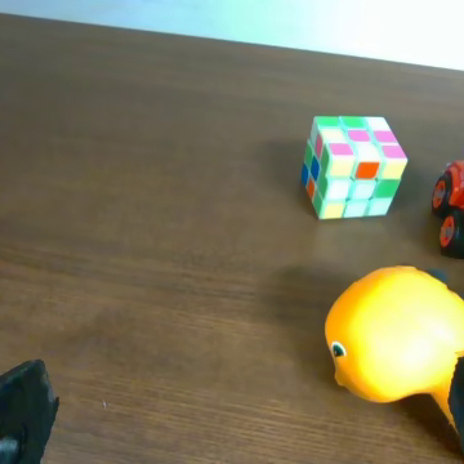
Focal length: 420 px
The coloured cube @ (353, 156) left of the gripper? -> no
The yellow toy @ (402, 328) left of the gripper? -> no
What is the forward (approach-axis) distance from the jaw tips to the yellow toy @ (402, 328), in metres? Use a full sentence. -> The fingertips would come level with the yellow toy @ (402, 328) after a forward move of 0.083 metres.
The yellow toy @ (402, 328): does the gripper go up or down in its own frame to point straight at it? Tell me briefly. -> It's down.
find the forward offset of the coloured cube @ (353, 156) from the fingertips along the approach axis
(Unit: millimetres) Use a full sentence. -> Projected onto the approach axis, the distance from the fingertips to the coloured cube @ (353, 156) comes to 210 millimetres.
